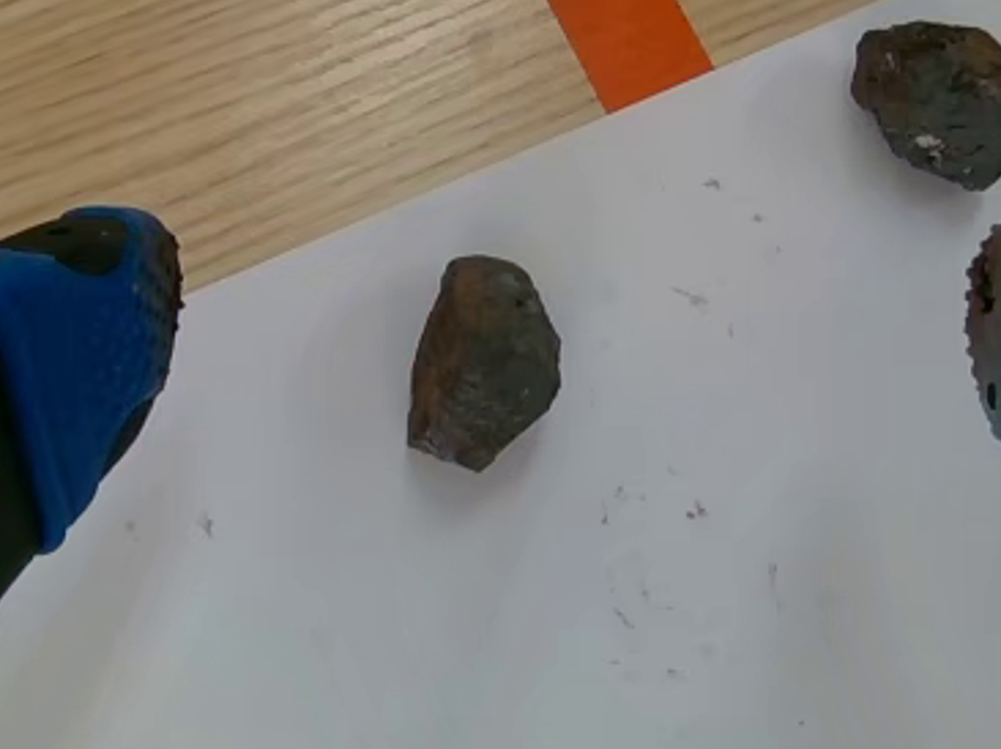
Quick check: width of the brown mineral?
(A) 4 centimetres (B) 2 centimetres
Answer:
(B) 2 centimetres
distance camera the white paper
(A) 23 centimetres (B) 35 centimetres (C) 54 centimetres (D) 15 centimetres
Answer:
(D) 15 centimetres
